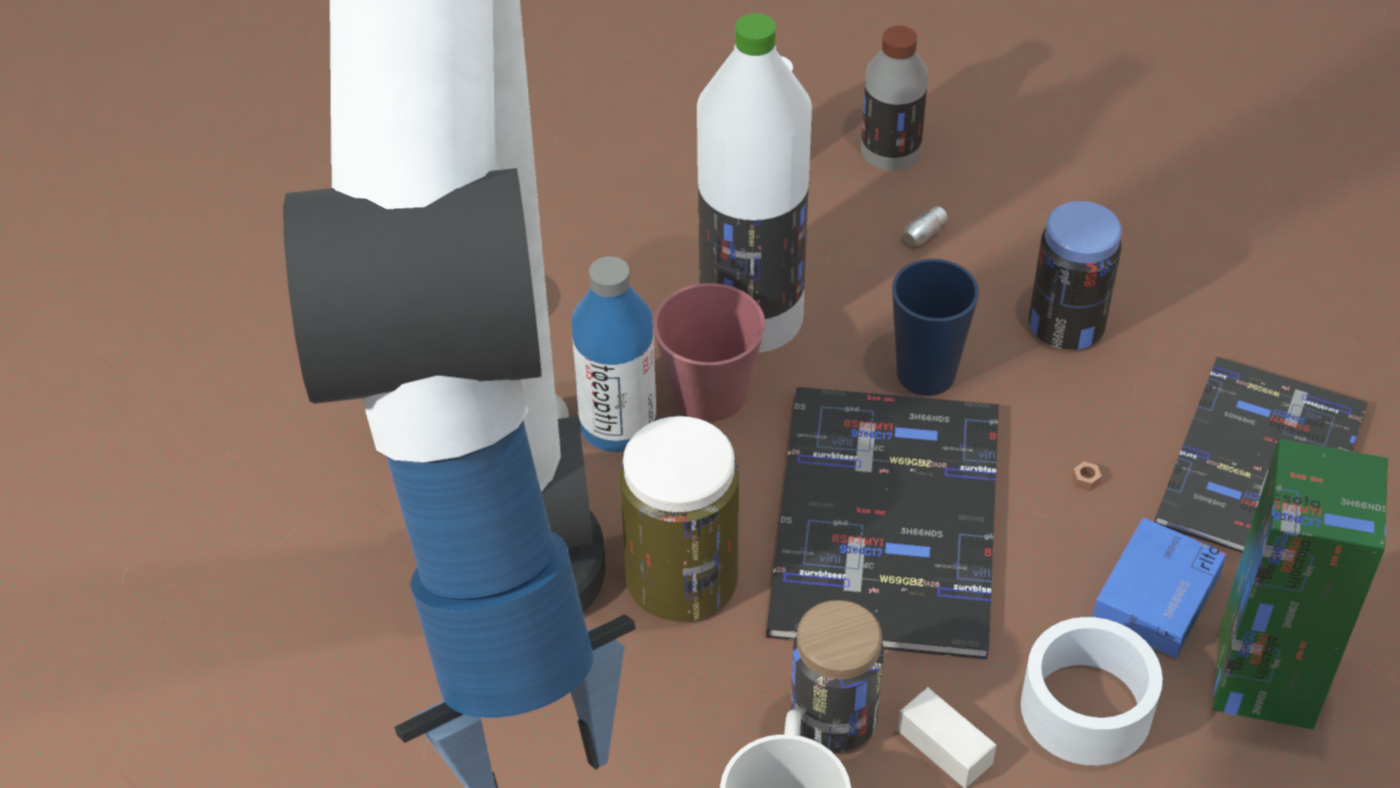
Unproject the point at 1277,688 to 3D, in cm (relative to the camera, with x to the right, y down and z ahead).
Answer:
(40.8, 20.8, 147.8)

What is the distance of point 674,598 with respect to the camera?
5.065 feet

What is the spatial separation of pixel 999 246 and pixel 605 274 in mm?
427

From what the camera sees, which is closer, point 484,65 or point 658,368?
point 484,65

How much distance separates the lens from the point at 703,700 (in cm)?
152.7

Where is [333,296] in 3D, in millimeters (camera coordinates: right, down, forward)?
(-156, -42, 892)

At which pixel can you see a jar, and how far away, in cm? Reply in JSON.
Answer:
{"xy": [680, 518], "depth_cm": 147.3}

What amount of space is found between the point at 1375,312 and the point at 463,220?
110.3 centimetres

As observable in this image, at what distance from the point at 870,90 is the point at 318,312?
3.368ft

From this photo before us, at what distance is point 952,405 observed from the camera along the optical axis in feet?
5.562

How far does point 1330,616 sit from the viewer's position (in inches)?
55.31

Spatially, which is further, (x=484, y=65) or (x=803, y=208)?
(x=803, y=208)

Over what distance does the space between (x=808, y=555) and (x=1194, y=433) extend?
13.22 inches

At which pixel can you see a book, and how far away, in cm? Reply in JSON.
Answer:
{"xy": [890, 517], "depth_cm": 162.1}

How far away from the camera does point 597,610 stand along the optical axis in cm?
158.0

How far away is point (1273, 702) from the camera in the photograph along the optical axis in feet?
4.894

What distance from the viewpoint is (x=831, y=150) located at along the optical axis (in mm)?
1913

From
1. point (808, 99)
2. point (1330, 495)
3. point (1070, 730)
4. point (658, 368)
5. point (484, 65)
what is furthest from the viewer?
point (658, 368)

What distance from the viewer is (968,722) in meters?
1.479
